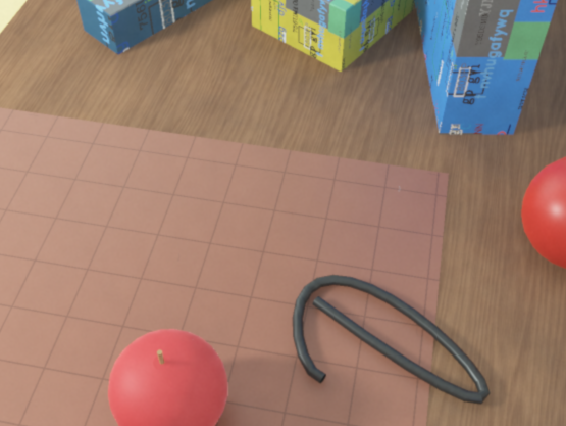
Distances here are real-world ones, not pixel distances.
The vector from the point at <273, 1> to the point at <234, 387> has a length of 0.322 m.
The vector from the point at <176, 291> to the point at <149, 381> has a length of 0.107 m.
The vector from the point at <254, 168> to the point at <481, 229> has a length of 0.164 m.
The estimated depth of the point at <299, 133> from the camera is 0.572 m.
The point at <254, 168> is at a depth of 0.549 m.
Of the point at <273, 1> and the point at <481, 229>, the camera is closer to the point at <481, 229>.
